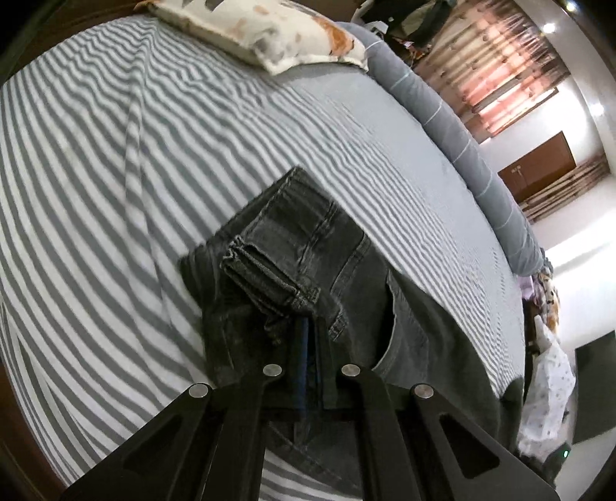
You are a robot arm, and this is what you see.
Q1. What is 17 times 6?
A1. 17 times 6 is 102.

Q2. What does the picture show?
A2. A black gripper reaches toward dark denim clothing lying on a striped bed, with a pillow and a grey rolled item nearby.

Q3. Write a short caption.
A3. A gripper hovers over dark denim on a striped bed.

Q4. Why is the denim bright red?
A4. It isn't red; it's dark grey or black.

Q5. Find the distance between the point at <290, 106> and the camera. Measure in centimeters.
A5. 29.5

